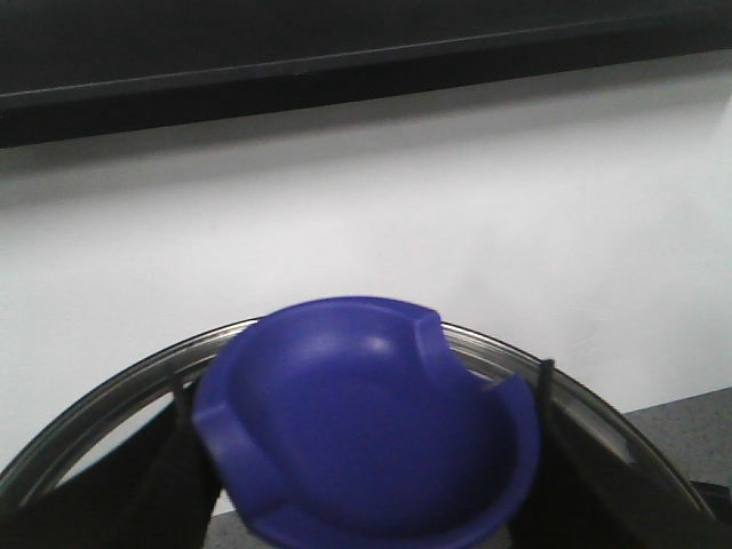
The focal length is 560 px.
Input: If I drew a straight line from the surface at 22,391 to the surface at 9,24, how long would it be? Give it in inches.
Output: That's roughly 9.1 in.
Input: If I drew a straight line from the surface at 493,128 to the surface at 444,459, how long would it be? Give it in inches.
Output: That's roughly 12.2 in.
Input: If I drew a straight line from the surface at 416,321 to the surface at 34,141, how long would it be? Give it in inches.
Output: That's roughly 8.5 in.
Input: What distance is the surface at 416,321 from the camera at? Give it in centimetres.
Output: The surface at 416,321 sits about 10.8 cm away.
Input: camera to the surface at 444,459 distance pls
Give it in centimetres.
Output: Depth: 9.2 cm.
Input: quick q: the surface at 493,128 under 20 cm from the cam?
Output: No
